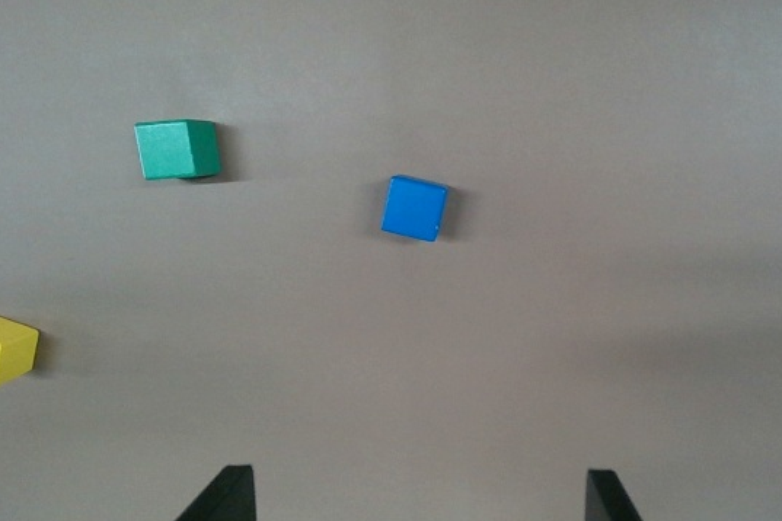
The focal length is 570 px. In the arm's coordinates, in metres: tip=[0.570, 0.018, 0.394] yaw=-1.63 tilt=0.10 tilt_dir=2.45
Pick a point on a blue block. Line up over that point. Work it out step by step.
Blue block: at (417, 203)
Spot straight below the gripper: (471, 261)
Offset right in the picture ~ -0.046 m
Offset up in the picture ~ 0.060 m
Picture right, in the arm's axes = (cos(yaw), sin(yaw)) = (cos(-1.63), sin(-1.63)) = (-0.059, -0.998)
Picture up, in the arm's axes = (-sin(yaw), cos(yaw)) = (0.998, -0.059)
Move = offset right * picture right + offset up * picture up = -0.046 * (-0.059, -0.998) + 0.060 * (0.998, -0.059) = (0.063, 0.042) m
Goal = tip + move = (0.570, 0.018) + (0.063, 0.042) = (0.633, 0.060) m
Length of the move = sqrt(0.063**2 + 0.042**2) = 0.076 m
Lined up already (within 0.02 m)? 0.076 >= 0.02, so no
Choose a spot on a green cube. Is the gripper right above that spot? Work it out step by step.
Green cube: at (176, 149)
Spot straight below the gripper: (471, 261)
Offset right in the picture ~ -0.259 m
Offset up in the picture ~ 0.111 m
Picture right, in the arm's axes = (cos(yaw), sin(yaw)) = (cos(-1.63), sin(-1.63)) = (-0.059, -0.998)
Picture up, in the arm's axes = (-sin(yaw), cos(yaw)) = (0.998, -0.059)
Move = offset right * picture right + offset up * picture up = -0.259 * (-0.059, -0.998) + 0.111 * (0.998, -0.059) = (0.126, 0.252) m
Goal = tip + move = (0.570, 0.018) + (0.126, 0.252) = (0.696, 0.270) m
Length of the move = sqrt(0.126**2 + 0.252**2) = 0.282 m
Lined up (within 0.02 m)? 0.282 >= 0.02, so no
